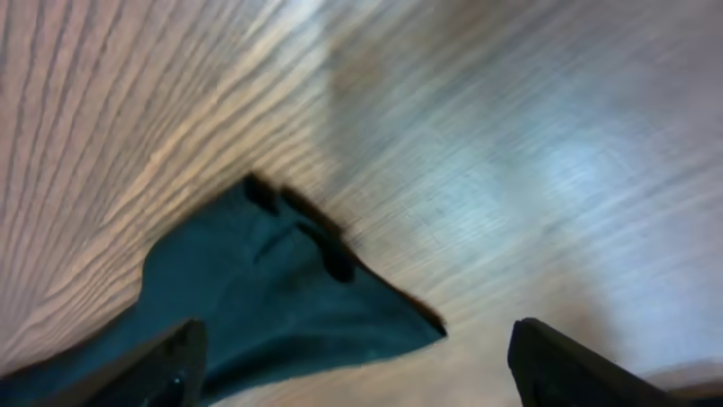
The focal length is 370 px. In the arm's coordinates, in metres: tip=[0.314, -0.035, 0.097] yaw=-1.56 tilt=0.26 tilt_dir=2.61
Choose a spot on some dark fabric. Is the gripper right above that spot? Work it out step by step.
Dark fabric: at (252, 269)
Going straight down, the gripper lands at: (388, 146)
Gap right in the picture ≈ -0.081 m
Gap up in the picture ≈ -0.089 m
Picture right, in the arm's axes = (cos(yaw), sin(yaw)) = (cos(-1.56), sin(-1.56)) = (0.011, -1.000)
Picture up, in the arm's axes = (-sin(yaw), cos(yaw)) = (1.000, 0.011)
Move = gap right · picture right + gap up · picture up = -0.081 · (0.011, -1.000) + (-0.089) · (1.000, 0.011) = (-0.090, 0.080) m
New position = tip + move = (0.314, -0.035) + (-0.090, 0.080) = (0.224, 0.045) m
Distance to move = √((-0.090)² + 0.080²) = 0.120 m
Lined up (within 0.02 m)? 0.120 ≥ 0.02, so no
